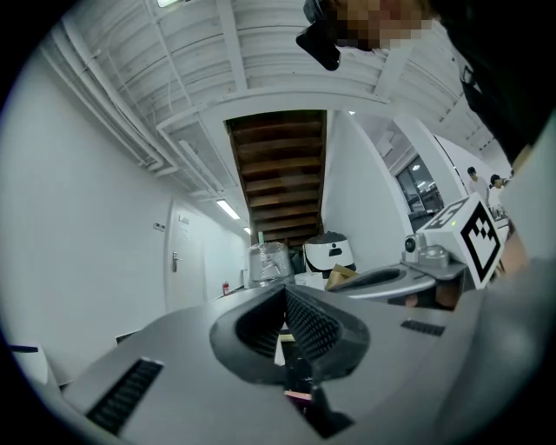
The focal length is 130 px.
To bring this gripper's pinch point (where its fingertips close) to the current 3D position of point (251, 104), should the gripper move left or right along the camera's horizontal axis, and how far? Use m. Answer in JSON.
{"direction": "left", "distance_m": 0.311}

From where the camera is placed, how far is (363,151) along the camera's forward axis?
107.0 centimetres

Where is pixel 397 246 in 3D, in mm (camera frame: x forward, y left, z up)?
(836, -920, -194)

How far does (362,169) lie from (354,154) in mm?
225

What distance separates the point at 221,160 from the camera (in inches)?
67.82

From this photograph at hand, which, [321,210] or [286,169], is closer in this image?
[286,169]

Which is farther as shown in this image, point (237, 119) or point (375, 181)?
point (237, 119)

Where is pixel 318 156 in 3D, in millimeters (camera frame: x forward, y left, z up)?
(1780, -545, 955)

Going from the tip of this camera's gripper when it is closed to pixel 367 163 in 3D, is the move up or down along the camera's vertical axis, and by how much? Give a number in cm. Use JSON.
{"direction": "up", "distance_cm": 60.9}

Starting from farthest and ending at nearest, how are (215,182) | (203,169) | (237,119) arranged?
1. (215,182)
2. (203,169)
3. (237,119)

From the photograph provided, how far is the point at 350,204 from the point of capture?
150.6 cm

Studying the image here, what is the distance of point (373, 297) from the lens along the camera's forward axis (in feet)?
0.283

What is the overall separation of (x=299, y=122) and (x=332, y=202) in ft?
4.151

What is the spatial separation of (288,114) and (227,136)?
82.7cm

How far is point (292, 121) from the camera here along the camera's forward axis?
55.60 inches

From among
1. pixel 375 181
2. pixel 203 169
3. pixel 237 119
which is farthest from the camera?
pixel 203 169

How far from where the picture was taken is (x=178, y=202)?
202.0cm

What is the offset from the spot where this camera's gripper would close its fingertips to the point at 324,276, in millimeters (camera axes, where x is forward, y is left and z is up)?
(1187, -449, -527)

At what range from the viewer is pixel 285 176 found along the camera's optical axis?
191.9 cm

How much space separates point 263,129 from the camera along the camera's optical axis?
55.44 inches

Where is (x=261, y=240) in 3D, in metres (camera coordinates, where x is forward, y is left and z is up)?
(1.801, 0.278, -0.255)

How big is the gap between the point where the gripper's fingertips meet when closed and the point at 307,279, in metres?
1.047

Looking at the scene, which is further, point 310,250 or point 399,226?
point 310,250

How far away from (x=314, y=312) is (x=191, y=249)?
2831 millimetres

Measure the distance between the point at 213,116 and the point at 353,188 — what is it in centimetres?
174.1

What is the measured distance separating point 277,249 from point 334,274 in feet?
2.283

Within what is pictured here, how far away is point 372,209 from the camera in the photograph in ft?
3.663
